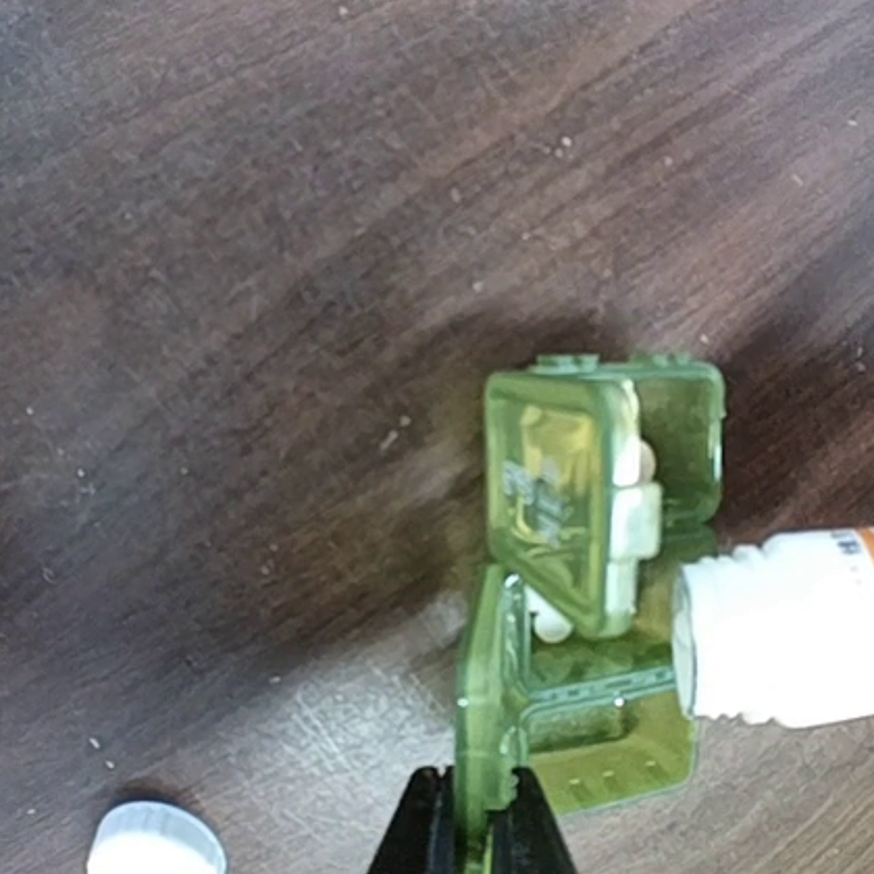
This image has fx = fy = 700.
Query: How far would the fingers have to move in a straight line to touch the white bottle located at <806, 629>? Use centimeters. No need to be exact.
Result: Roughly 5 centimeters
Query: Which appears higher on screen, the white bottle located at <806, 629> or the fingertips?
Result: The white bottle located at <806, 629>
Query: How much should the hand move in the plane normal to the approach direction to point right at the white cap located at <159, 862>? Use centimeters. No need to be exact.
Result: 6 centimeters to the left; 4 centimeters down
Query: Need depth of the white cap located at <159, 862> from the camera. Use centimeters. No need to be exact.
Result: Roughly 12 centimeters
